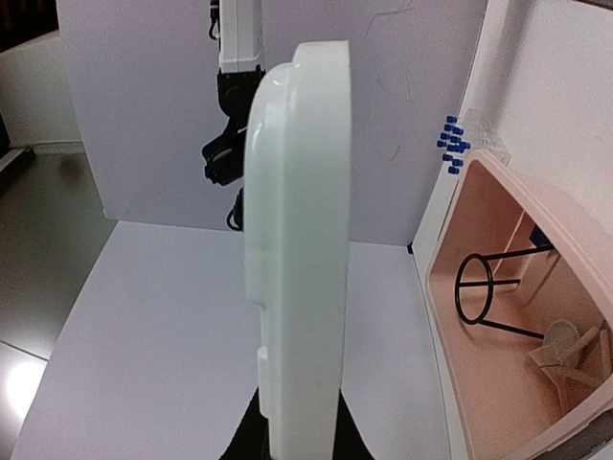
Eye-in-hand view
Q1. Which of the point at x=45, y=129 and the point at x=40, y=379 is at the greater distance from the camera?
A1. the point at x=45, y=129

Q2. Length of the straight line joining the point at x=546, y=380 and the point at x=97, y=218?
A2. around 1255 millimeters

Q3. does the point at x=546, y=380 sit further than 500 millimeters away from the lens
A3. no

Q4. The point at x=97, y=218: more than 2200 millimeters from the lens or not?
A4. no

Q5. depth of the point at x=94, y=46
A5. around 613 millimeters

Q6. The point at x=397, y=360 is less than 900 millimeters from camera, true?
A6. yes

Q7. Tell me the distance from the camera to the point at x=53, y=35.
A7. around 1022 millimeters

